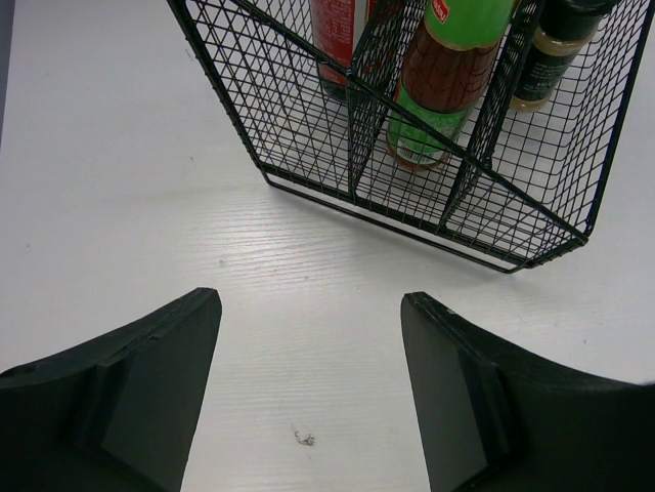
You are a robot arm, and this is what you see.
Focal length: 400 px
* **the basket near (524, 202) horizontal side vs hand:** right
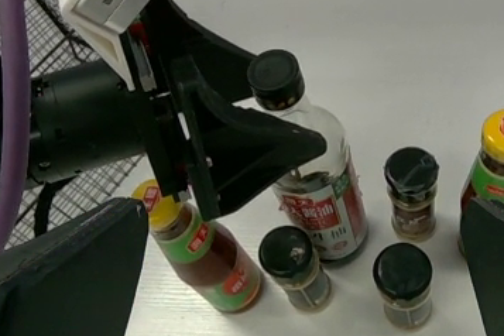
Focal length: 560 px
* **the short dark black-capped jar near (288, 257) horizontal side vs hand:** left
